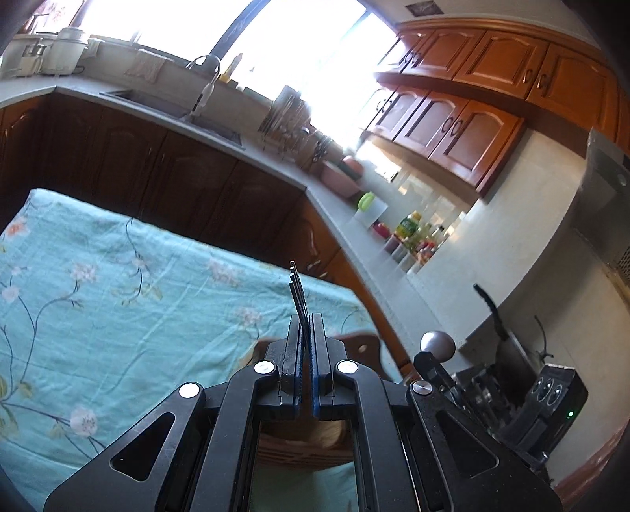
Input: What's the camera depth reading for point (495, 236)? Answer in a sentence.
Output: The camera's distance to point (495, 236) comes out to 64.9 centimetres.
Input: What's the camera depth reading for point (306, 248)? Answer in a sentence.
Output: The camera's distance to point (306, 248) comes out to 98.2 centimetres.
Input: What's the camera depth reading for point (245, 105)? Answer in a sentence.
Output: The camera's distance to point (245, 105) comes out to 122.7 centimetres.
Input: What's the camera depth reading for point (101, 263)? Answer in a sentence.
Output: The camera's distance to point (101, 263) comes out to 24.8 centimetres.
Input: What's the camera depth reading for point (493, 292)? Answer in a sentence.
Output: The camera's distance to point (493, 292) comes out to 61.1 centimetres.
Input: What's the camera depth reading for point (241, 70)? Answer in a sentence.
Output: The camera's distance to point (241, 70) comes out to 113.6 centimetres.
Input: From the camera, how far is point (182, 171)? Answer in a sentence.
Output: The range from the camera to point (182, 171) is 91.9 centimetres.
